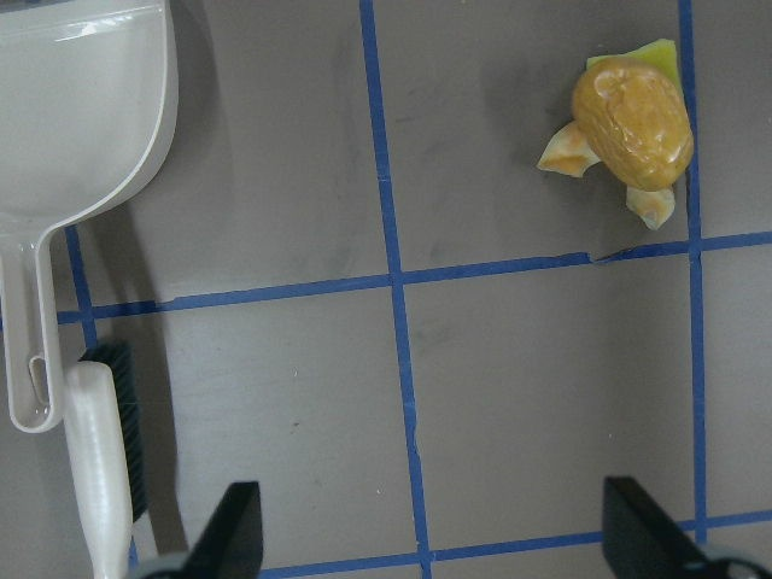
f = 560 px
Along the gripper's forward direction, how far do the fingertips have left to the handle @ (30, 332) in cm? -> 20.1 centimetres.
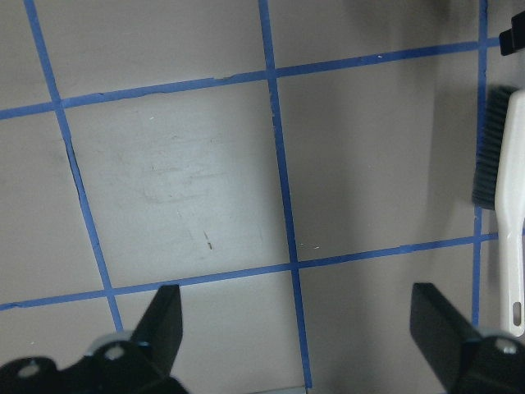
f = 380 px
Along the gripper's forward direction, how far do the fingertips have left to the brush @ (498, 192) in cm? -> 27.8 centimetres.
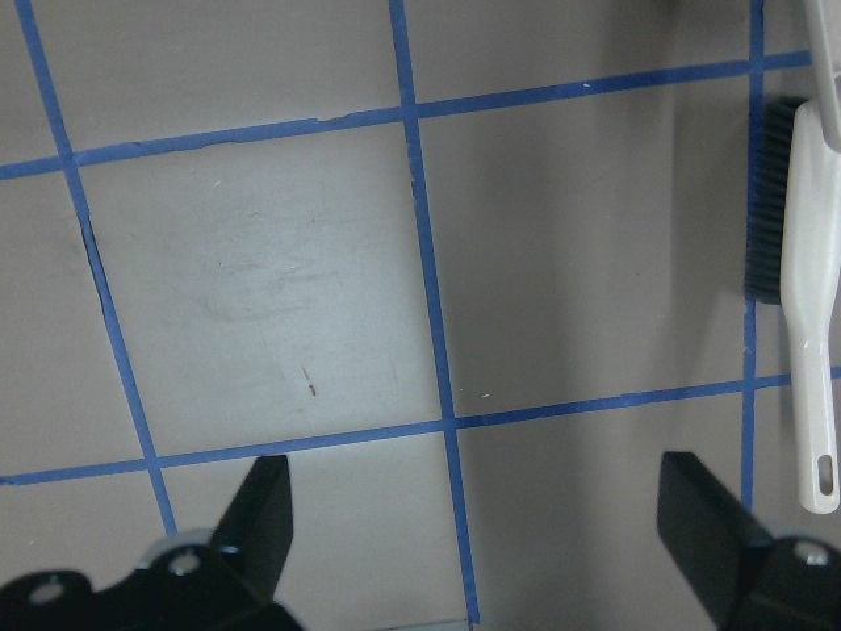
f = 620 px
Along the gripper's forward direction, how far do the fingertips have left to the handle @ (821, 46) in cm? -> 23.0 centimetres.
